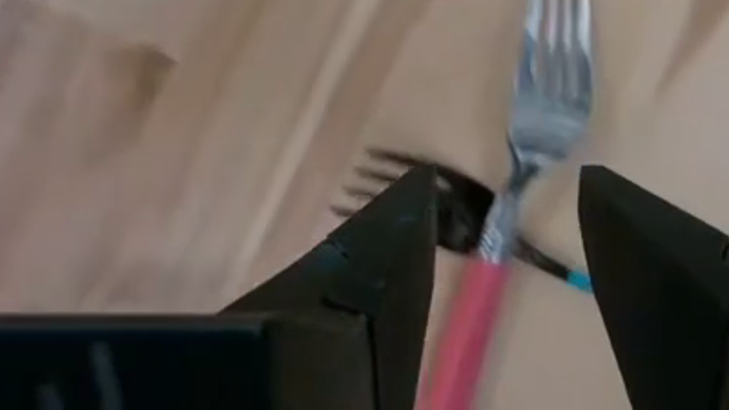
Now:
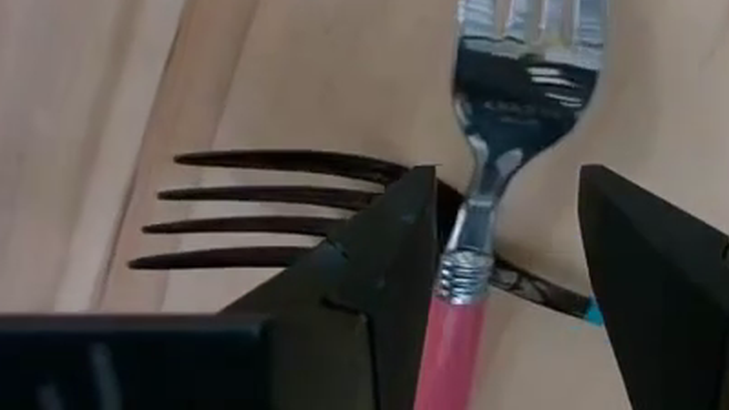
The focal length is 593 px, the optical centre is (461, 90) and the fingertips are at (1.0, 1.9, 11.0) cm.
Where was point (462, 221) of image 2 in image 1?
[497, 207]
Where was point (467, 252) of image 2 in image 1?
[499, 229]
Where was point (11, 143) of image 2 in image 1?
[229, 153]
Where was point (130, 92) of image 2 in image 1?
[306, 119]
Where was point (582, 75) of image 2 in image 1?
[578, 119]
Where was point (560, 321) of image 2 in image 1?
[554, 284]
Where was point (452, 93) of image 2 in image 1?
[503, 124]
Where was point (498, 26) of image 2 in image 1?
[534, 88]
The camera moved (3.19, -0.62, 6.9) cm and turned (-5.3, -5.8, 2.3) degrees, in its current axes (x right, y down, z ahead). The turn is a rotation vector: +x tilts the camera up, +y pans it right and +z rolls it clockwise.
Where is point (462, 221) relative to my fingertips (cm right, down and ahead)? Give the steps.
Same point in image 1: (497, 207)
Lens distortion: small
Without the rotation = (497, 207) rotated by (5.3, 5.8, -2.3) degrees = (561, 149)
Parallax in x = 561 - 462 = 99 px
Pixels from centre = 561 - 461 = 100 px
Depth = (focal length · move right - pixels from centre · move ahead) / parallax = (593 · 3.19 - 100 · 6.9) / 99 = (1891.67 - 690) / 99 = 1201.67 / 99 = 12.1 cm
Right of the camera = (x - centre x) · depth / focal length = (462 - 461) · 12.1 / 593 = 0.0 cm
Down from the camera = (y - centre y) · depth / focal length = (221 - 90) · 12.1 / 593 = 2.7 cm
From the fingertips = (right, down, depth) - fingertips = (0.0, 2.7, 12.1) - (1.0, 1.9, 11.0) = (-1.0, 0.8, 1.1) cm
Would closing now pinch that exact spot? maybe
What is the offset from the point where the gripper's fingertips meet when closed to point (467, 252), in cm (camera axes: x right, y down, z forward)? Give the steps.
Same point in image 1: (499, 229)
Lens distortion: small
Without the rotation = (499, 229) rotated by (5.3, 5.8, -2.3) degrees = (563, 171)
Parallax in x = 563 - 467 = 96 px
Pixels from centre = 563 - 461 = 102 px
Depth = (focal length · move right - pixels from centre · move ahead) / parallax = (593 · 3.19 - 102 · 6.9) / 96 = (1891.67 - 703.8) / 96 = 1187.87 / 96 = 12.4 cm
Right of the camera = (x - centre x) · depth / focal length = (467 - 461) · 12.4 / 593 = 0.1 cm
Down from the camera = (y - centre y) · depth / focal length = (252 - 90) · 12.4 / 593 = 3.4 cm
From the fingertips = (right, down, depth) - fingertips = (0.1, 3.4, 12.4) - (1.0, 1.9, 11.0) = (-0.9, 1.5, 1.4) cm
Would closing now pinch that exact spot? no
